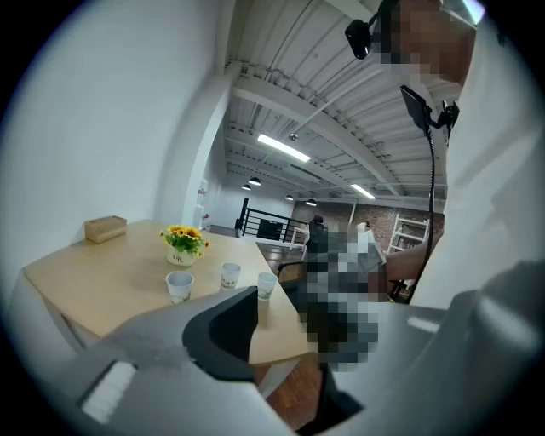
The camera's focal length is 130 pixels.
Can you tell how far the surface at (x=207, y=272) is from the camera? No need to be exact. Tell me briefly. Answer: Around 0.5 metres.
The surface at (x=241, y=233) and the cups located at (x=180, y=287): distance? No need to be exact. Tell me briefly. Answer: Straight line: 3.8 metres.
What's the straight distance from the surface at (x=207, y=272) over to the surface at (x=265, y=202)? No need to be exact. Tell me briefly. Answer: approx 4.9 metres
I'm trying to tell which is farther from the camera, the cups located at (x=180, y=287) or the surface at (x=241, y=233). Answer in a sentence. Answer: The surface at (x=241, y=233) sits farther back.
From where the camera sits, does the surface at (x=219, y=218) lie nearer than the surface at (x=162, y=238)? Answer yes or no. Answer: no
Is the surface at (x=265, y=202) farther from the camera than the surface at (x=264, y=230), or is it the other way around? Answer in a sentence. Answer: The surface at (x=265, y=202), it's more distant.
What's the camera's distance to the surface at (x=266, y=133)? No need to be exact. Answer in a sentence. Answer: I'd say 2.8 metres.
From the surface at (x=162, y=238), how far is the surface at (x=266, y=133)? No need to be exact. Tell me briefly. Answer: Close to 3.1 metres.
